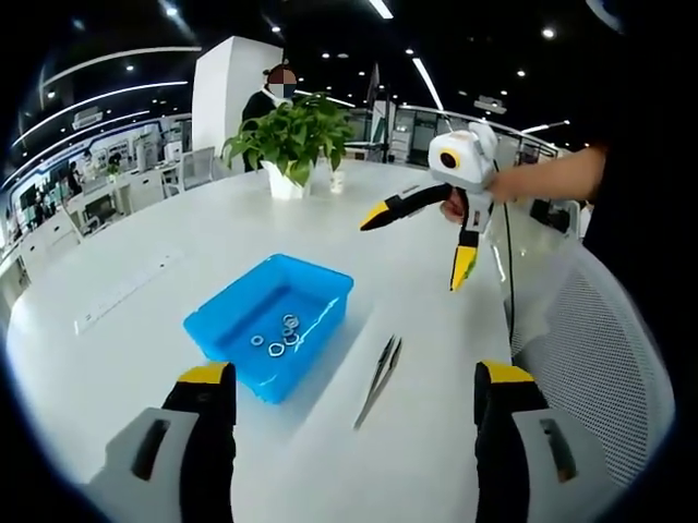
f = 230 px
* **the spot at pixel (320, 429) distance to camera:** 6.4 in
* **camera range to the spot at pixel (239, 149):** 20.7 in
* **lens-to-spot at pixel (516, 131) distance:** 155.1 in
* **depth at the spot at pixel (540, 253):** 94.1 in
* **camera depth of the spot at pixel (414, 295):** 13.2 in
